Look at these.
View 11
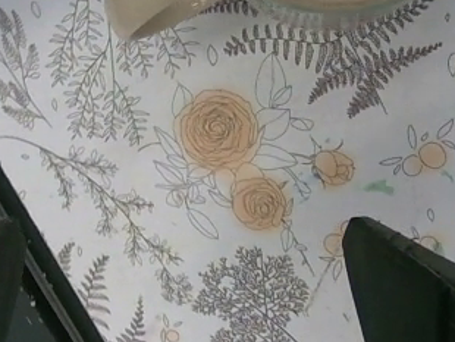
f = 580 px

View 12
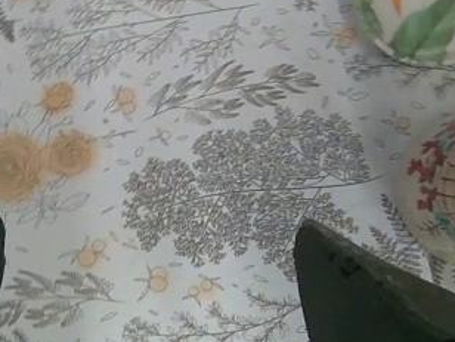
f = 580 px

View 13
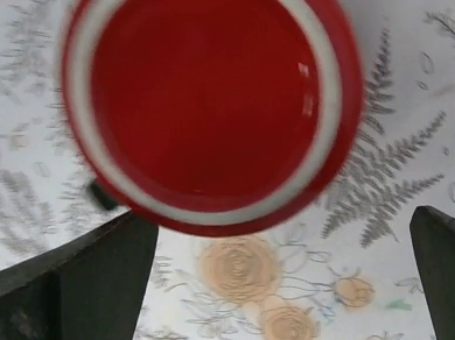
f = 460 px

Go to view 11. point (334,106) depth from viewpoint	0.267 metres.
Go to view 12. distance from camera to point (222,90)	0.372 metres.
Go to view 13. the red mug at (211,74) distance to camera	0.119 metres.
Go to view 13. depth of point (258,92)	0.117 metres.
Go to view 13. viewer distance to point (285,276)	0.224 metres.
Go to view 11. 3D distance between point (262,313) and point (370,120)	0.112 metres.
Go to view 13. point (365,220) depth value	0.207 metres.
